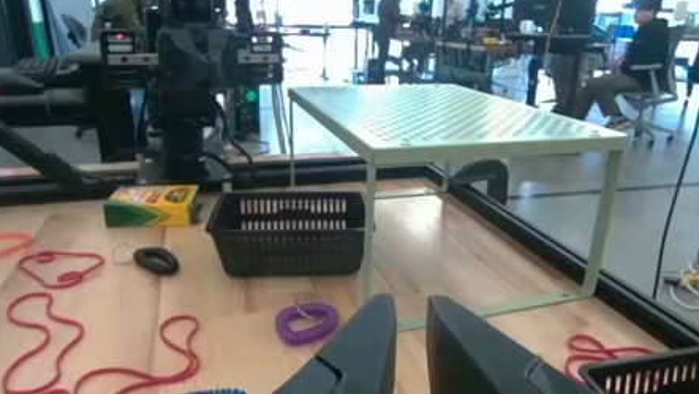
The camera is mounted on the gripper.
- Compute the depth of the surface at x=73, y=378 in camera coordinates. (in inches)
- 13.8in
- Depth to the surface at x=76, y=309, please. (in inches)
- 17.2in
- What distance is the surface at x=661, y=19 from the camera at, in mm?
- 3988mm
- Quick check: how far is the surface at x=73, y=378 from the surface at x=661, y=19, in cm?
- 474.8cm
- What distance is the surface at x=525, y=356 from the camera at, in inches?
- 2.9in
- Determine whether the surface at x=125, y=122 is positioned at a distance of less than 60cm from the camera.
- Nope
